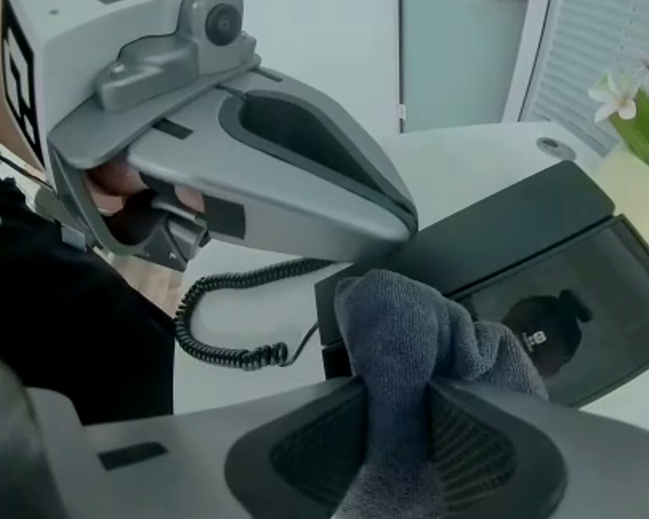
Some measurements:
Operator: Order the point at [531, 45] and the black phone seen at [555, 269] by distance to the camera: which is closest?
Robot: Pretty sure it's the black phone seen at [555, 269].
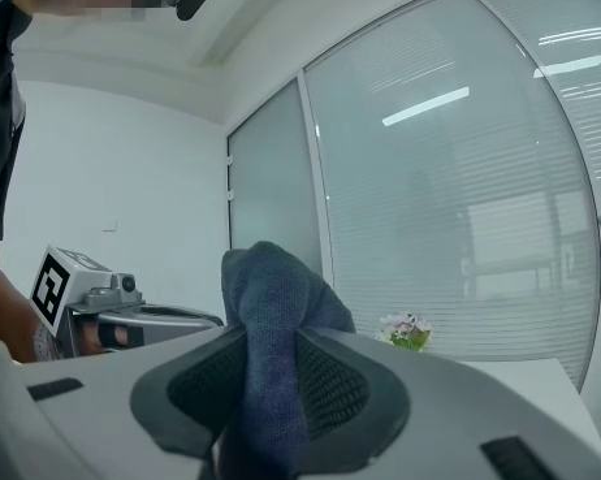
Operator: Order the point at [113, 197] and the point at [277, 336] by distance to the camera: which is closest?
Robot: Pretty sure it's the point at [277, 336].
